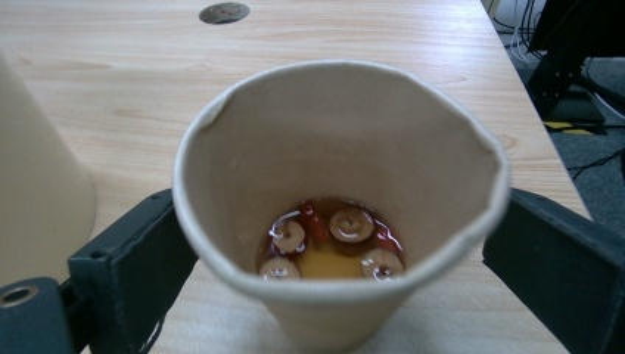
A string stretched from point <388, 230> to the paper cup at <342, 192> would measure 25 mm.
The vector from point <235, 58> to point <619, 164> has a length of 1181 mm.
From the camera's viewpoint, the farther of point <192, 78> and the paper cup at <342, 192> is point <192, 78>.
